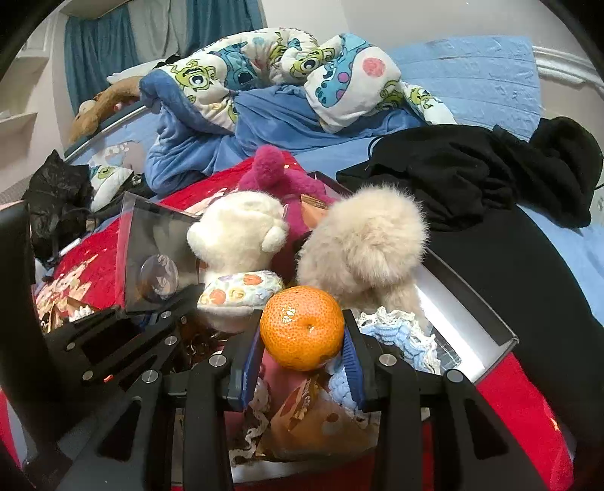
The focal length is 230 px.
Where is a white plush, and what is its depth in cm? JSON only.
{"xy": [242, 227], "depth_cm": 13.8}
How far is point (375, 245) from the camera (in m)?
0.103
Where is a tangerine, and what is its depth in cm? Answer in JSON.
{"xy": [302, 328], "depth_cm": 9.4}
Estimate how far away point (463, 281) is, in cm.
11.3
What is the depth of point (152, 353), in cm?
8.7
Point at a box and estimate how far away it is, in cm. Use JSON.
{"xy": [472, 306], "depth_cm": 10.6}
